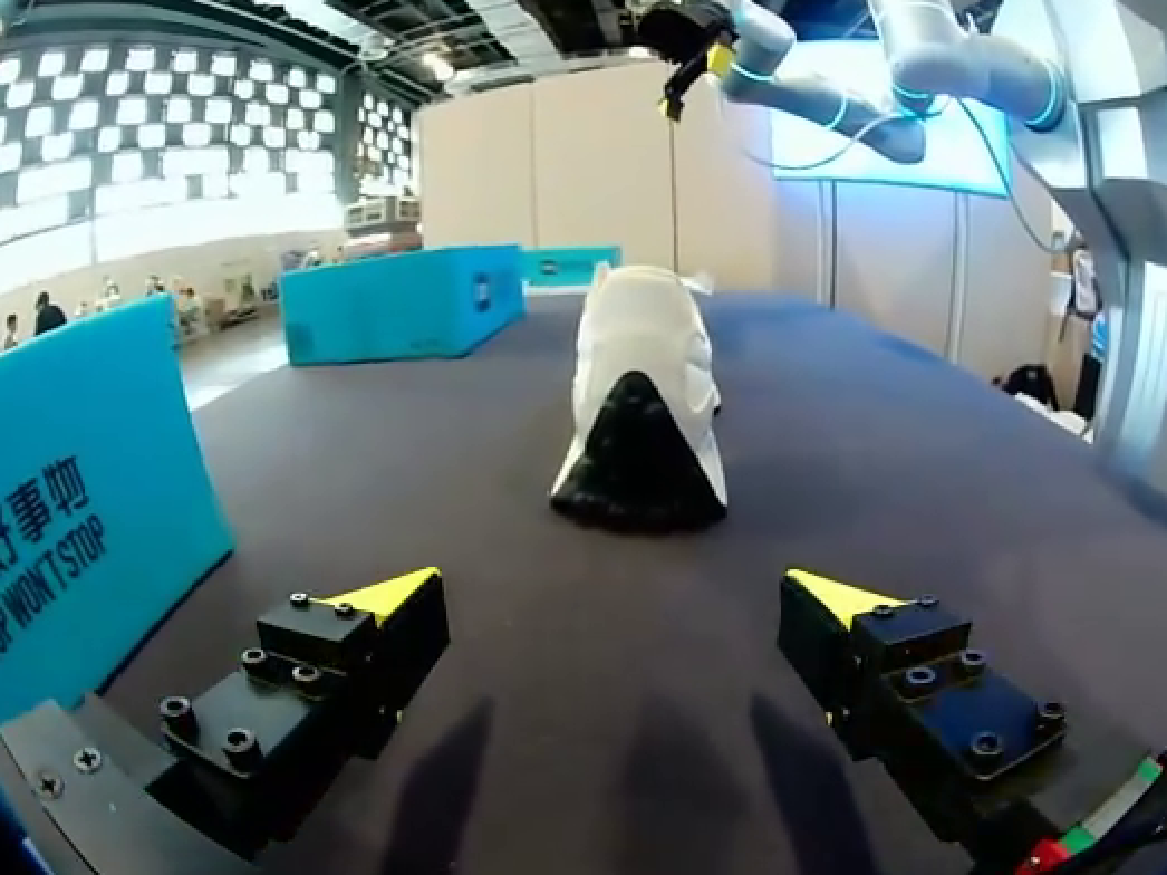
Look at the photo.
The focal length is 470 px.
Grasp planning: width of the shoe?
7.2 cm.

What would the shoe measure tip to tip?
12.3 cm.

